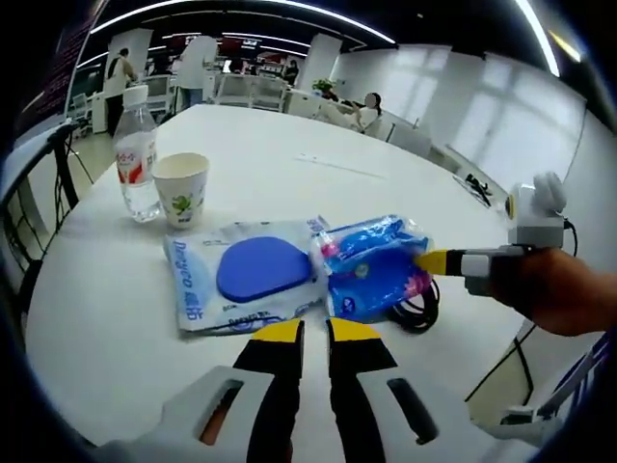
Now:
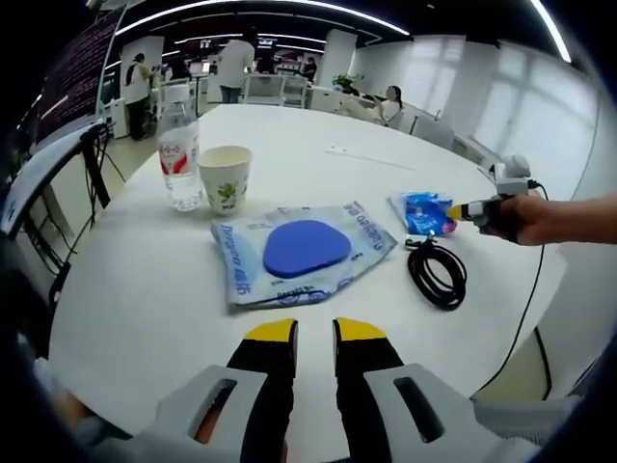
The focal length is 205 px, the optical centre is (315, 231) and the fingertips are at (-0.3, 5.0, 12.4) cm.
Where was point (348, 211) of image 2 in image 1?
[311, 227]
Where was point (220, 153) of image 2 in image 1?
[176, 162]
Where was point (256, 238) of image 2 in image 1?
[211, 257]
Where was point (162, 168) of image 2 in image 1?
[119, 176]
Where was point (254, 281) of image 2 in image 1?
[206, 305]
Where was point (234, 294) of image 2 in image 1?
[184, 319]
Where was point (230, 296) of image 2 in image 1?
[181, 322]
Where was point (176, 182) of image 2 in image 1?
[133, 192]
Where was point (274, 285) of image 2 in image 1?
[226, 310]
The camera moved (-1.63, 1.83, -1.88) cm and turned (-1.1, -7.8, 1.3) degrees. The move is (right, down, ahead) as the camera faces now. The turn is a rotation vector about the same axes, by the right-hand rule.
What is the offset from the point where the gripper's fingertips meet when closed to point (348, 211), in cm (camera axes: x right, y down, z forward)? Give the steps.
In image 1: (311, 227)
Lens distortion: small
Corrected for the turn = (311, 227) rotated by (1.1, 7.8, -1.3) degrees = (339, 223)
Shift in y = 223 - 211 = 12 px
Pixels from centre = 223 - 231 = -8 px
Depth = (focal length * move down - pixels from centre * move ahead) / shift = (205 * 1.83 - (-8) * (-1.88)) / 12 = (375.15 - 15.04) / 12 = 360.11 / 12 = 30.0 cm
Right of the camera = (x - centre x) * depth / focal length = (348 - 315) * 30.0 / 205 = 4.8 cm
Down from the camera = (y - centre y) * depth / focal length = (211 - 231) * 30.0 / 205 = -2.9 cm
Offset = (right, down, depth) - fingertips = (4.8, -2.9, 30.0) - (-0.3, 5.0, 12.4) = (5.1, -7.9, 17.6) cm
Between the fingers? no
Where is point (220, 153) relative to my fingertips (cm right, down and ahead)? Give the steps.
In image 1: (176, 162)
Lens distortion: too large to triangulate
Depth: about 24.7 cm
Right of the camera: about -13.2 cm
Down from the camera: about -10.7 cm
Offset = (right, down, depth) - fingertips = (-13.2, -10.7, 24.7) - (-0.3, 5.0, 12.4) = (-12.9, -15.7, 12.3) cm
Between the fingers? no
